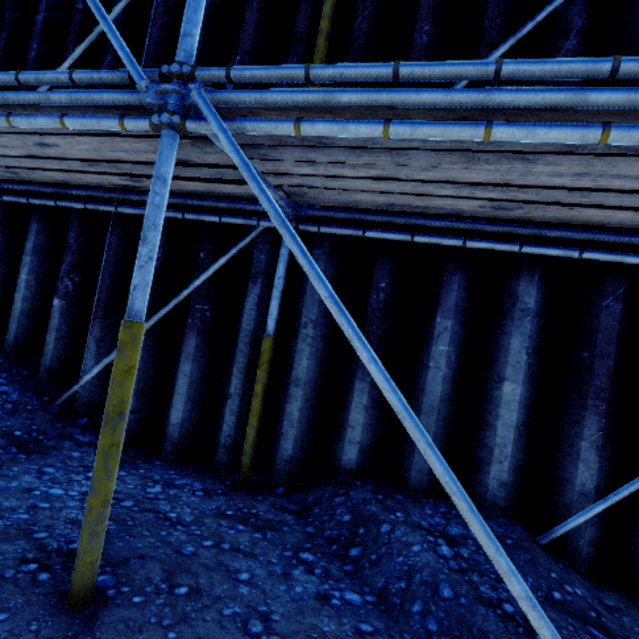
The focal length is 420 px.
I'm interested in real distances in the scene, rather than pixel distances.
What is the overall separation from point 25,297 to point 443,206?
13.1 ft

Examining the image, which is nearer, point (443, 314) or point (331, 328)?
point (443, 314)

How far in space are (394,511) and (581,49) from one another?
341cm

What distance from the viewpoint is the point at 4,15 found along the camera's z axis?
4514 mm

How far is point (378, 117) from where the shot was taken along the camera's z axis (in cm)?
176

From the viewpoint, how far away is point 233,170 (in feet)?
8.99

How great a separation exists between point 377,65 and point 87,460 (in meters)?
3.30

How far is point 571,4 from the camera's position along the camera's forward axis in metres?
2.94

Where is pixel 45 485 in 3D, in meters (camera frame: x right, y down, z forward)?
(-1.77, 1.07, 2.71)

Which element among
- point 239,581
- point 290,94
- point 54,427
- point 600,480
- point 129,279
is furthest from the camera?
point 129,279

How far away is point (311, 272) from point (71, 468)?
264 cm

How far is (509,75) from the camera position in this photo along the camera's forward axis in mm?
1454

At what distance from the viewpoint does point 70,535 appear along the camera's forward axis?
7.26 feet

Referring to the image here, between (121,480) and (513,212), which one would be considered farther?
(121,480)

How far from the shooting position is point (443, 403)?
299cm

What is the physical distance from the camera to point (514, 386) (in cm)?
284

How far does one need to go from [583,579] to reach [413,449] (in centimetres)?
119

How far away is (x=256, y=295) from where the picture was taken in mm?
3419

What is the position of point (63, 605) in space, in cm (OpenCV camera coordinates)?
(-106, 118, 174)

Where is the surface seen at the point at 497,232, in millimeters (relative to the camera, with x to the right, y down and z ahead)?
(1298, -635, 3090)

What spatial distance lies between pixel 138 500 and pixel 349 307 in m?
2.00

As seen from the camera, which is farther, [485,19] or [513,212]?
[485,19]

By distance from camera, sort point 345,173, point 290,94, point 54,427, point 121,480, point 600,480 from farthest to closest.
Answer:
point 54,427 > point 121,480 > point 600,480 > point 345,173 > point 290,94
